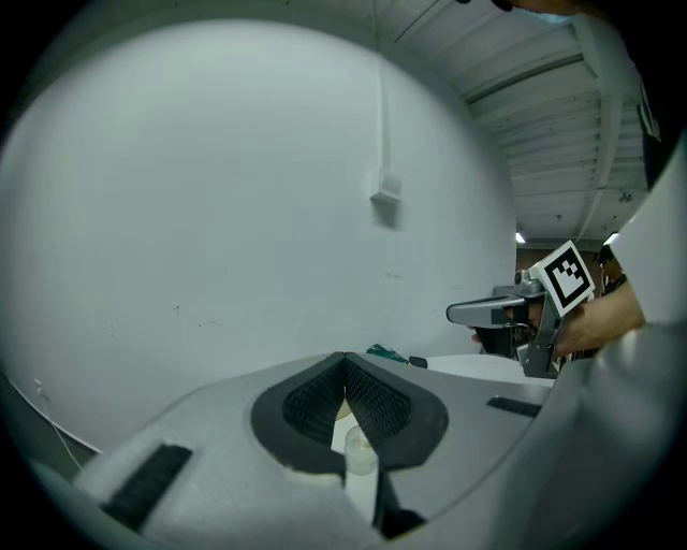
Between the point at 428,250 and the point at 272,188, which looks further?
the point at 428,250

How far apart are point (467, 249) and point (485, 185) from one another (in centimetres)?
62.2

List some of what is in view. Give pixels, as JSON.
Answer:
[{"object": "bottle", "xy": [360, 452]}]

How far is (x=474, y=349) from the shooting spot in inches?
35.57

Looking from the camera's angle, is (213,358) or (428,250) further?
(428,250)

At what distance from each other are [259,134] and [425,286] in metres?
0.714

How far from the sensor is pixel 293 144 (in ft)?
1.119

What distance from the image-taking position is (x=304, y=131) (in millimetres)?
347

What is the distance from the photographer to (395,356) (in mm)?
434

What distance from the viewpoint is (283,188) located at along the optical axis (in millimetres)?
347

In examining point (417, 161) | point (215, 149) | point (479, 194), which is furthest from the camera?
point (479, 194)

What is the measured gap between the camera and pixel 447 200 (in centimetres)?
61.9

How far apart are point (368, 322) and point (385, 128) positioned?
67.5 centimetres

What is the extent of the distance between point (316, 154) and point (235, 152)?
0.202 m

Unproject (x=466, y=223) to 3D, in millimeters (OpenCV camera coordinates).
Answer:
(631, -262, 705)

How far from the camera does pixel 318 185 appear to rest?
382 mm

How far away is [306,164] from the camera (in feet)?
1.188

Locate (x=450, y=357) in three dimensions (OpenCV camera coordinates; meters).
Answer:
(0.425, 0.334, 0.543)
